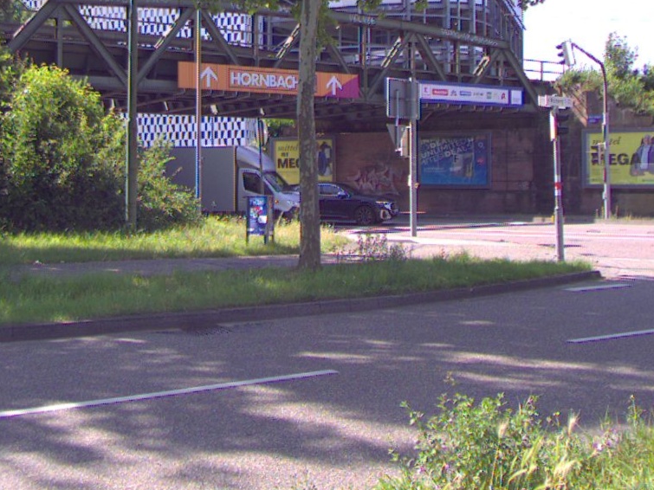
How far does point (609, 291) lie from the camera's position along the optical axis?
1322 centimetres

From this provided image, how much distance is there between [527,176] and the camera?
45.9 m

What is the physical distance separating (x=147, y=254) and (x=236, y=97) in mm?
26308

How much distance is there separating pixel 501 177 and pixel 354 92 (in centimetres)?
1124

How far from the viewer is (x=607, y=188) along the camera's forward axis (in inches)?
1762

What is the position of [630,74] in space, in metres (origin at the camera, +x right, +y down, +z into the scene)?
(15.32, -8.56, 46.46)

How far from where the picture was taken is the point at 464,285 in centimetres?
1325

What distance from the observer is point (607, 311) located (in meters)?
11.0

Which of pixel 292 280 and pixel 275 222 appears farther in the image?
pixel 275 222

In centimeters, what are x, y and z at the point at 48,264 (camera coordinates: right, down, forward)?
(-493, 36, 1466)

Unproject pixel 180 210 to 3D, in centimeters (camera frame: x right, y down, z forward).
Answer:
(-412, -92, 2369)

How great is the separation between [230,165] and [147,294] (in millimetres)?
20195

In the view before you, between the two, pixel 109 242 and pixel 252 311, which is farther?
pixel 109 242

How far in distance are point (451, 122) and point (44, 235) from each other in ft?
102

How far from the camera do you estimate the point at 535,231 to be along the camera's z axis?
27.6 meters

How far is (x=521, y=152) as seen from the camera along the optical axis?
4586 cm

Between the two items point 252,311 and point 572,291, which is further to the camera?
point 572,291

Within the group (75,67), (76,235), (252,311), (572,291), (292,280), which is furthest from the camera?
(75,67)

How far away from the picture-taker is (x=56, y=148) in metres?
21.4

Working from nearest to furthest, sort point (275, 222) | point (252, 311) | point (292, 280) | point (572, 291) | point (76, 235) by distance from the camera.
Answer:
point (252, 311)
point (292, 280)
point (572, 291)
point (76, 235)
point (275, 222)

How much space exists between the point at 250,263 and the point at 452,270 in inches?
132

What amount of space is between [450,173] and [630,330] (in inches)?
1479

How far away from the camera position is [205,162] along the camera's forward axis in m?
30.5
